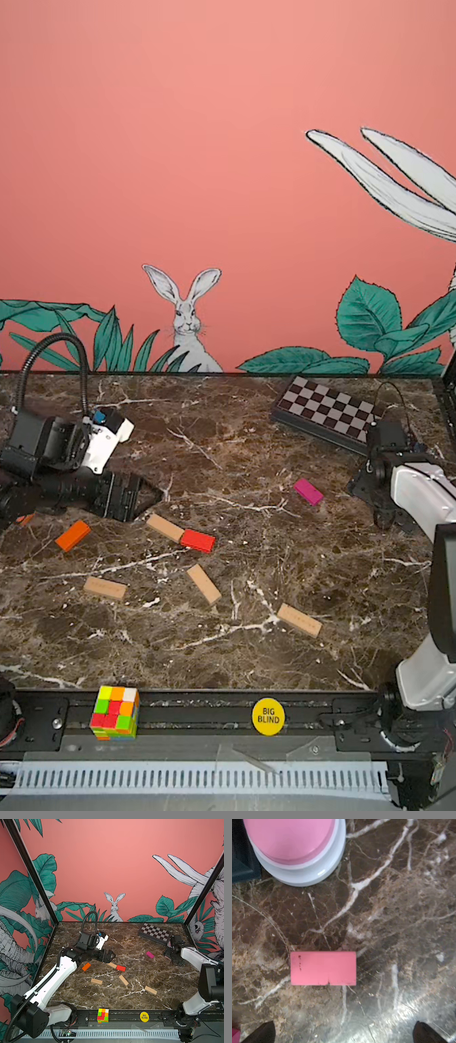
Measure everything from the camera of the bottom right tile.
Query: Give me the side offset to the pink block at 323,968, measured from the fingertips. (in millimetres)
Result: About 19 millimeters to the left, I think.
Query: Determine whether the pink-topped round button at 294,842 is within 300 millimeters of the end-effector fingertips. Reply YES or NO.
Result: YES.
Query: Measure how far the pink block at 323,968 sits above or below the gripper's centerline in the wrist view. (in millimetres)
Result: That's 11 millimeters up, gripper frame.
